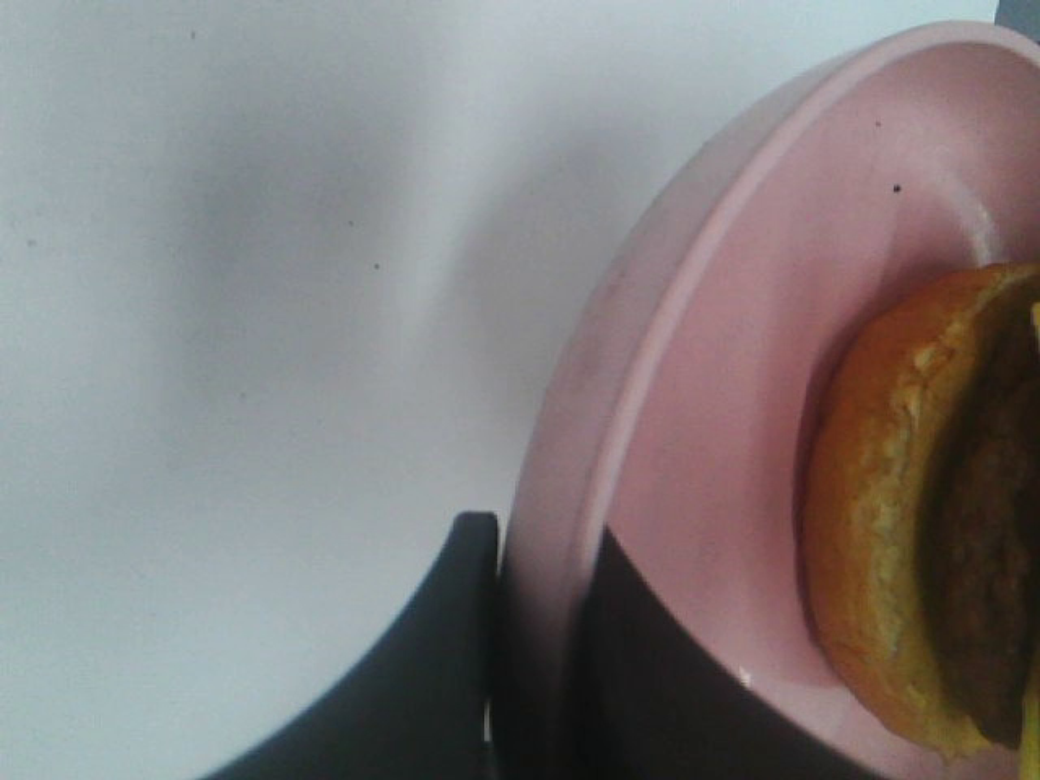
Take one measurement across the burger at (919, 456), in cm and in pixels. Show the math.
Actual size ≈ 8.1 cm
Edge pixels: (919, 290), (919, 743)
Size in pixels = 743 - 290 = 453 px
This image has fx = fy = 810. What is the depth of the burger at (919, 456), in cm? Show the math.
Depth = focal length · actual size / size in pixels = 810 · 8.1 / 453 = 14.5 cm
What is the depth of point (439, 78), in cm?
20.2
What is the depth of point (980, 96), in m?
0.138
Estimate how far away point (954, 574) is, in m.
0.137
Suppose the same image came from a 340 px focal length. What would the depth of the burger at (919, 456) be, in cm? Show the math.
Depth = focal length · actual size / size in pixels = 340 · 8.1 / 453 = 6.1 cm
